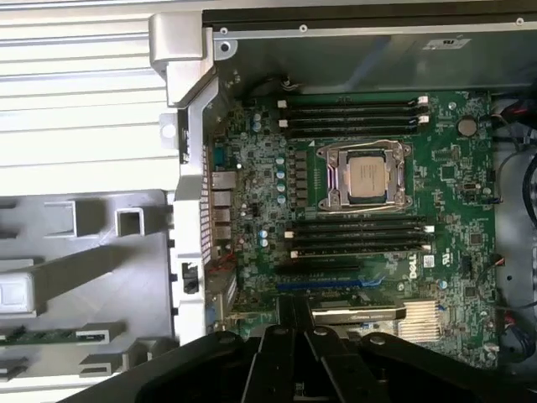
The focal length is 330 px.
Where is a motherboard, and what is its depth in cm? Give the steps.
Position in the image: (355, 201)
Endpoints: (352, 94), (354, 331)
Span in pixels = √((354 - 352)² + (331 - 94)²) = 237 px
True span ≈ 25.8 cm
Distance = focal length × true span / span in pixels = 330 × 25.8 / 237 = 35.9 cm
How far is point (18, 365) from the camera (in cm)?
36.4
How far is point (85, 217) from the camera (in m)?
0.349
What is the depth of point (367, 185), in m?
0.350
